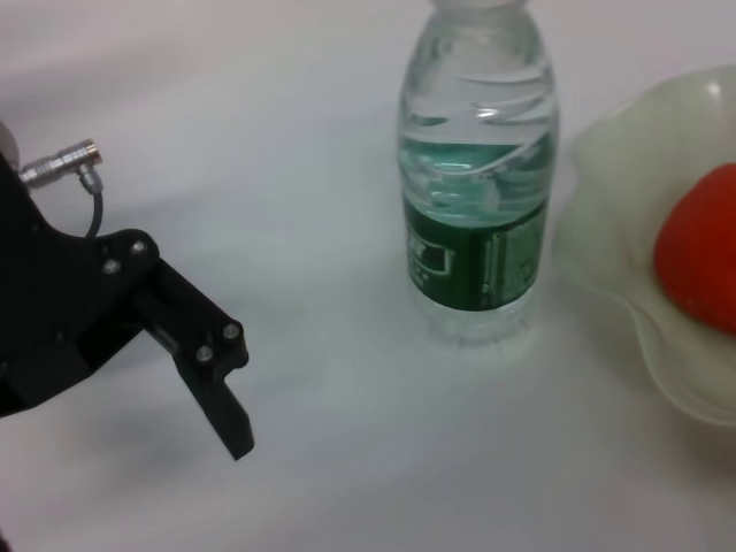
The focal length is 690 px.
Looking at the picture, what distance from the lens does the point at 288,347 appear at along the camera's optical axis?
32.8 cm

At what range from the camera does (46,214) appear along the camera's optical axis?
1.307 feet

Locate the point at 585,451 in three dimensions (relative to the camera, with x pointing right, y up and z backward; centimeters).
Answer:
(8.6, -7.1, -28.6)

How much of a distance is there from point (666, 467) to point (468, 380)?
0.281 ft

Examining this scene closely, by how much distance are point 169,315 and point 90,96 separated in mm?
328

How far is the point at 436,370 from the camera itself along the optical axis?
12.37 inches

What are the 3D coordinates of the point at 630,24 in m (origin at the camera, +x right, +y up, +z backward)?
(0.169, 0.168, -0.466)

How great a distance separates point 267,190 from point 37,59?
0.762ft

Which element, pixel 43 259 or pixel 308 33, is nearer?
pixel 43 259

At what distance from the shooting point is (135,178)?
41.2cm

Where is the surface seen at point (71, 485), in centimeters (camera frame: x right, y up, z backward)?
(-12.7, -8.7, -29.3)

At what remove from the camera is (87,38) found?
51.1cm

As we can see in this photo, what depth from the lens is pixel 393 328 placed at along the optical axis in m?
0.330

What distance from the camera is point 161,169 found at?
0.415 meters

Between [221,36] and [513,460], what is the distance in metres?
0.366

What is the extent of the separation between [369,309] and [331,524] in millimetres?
104

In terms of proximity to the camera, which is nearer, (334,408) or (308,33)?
(334,408)

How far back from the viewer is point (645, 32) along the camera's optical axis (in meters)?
0.459

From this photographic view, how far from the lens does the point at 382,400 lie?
0.307 m

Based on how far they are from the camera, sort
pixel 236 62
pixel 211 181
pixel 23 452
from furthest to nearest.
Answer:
pixel 236 62 > pixel 211 181 > pixel 23 452

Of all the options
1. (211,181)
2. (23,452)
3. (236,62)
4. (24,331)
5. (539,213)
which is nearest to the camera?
(24,331)

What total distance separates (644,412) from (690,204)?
9.0cm

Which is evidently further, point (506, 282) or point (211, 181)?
point (211, 181)
